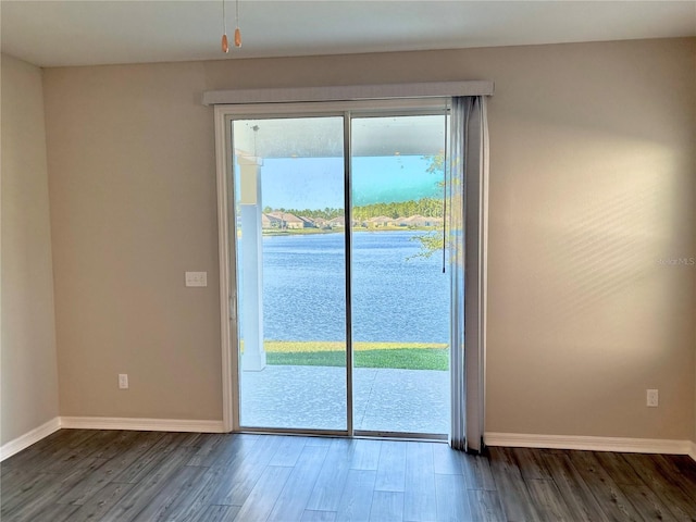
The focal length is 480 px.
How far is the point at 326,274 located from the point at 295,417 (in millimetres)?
1074

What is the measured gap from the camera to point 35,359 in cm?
340

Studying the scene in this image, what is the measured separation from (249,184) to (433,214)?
4.33 ft

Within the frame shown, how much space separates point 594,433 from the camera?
10.4ft

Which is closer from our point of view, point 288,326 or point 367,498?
point 367,498

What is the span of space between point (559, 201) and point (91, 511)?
3.28 m

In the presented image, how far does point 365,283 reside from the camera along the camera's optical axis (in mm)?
3352

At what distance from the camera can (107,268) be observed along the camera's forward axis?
3508 millimetres

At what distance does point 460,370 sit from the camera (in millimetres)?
3174

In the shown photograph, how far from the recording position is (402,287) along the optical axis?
10.9 feet

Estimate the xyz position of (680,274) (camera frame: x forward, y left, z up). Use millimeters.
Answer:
(3043, -2122, -87)

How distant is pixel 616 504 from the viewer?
256 centimetres

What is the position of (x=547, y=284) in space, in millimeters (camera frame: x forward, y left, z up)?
(3145, -1317, -154)

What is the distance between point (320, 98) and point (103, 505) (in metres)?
2.73

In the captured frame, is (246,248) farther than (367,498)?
Yes

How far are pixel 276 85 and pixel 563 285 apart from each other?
2347 millimetres

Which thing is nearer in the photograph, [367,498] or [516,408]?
[367,498]

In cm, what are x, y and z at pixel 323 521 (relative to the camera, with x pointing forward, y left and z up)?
(241, 12, -132)

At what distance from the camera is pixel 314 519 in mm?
2426

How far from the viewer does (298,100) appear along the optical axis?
3191 millimetres

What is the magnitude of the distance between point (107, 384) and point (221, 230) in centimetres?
148
